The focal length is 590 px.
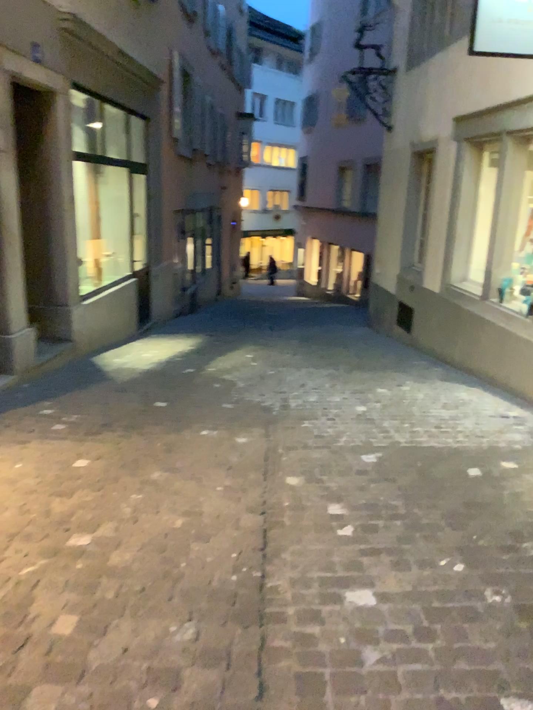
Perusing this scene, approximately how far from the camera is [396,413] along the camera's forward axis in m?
4.64

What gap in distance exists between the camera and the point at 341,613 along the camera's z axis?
2.09 metres

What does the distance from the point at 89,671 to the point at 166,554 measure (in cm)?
68

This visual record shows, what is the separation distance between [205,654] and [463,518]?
4.94 ft

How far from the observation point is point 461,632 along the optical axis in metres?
1.98

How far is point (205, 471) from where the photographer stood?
10.9 feet

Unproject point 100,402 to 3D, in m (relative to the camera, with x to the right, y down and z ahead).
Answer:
(-1.30, 0.43, 4.60)

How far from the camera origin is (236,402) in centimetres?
489

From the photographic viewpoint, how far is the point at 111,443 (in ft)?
12.0

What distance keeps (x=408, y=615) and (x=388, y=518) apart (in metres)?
0.78

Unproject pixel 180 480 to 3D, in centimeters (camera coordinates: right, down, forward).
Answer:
(-46, 72, 317)

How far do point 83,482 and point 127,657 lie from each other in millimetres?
1372

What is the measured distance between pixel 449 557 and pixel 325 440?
1.56 meters

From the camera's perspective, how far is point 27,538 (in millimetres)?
2465

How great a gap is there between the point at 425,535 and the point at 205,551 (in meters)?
1.00

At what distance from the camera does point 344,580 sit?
90.8 inches

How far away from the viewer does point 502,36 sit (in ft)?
14.0

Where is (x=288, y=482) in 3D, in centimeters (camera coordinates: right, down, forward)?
(13, 75, 324)
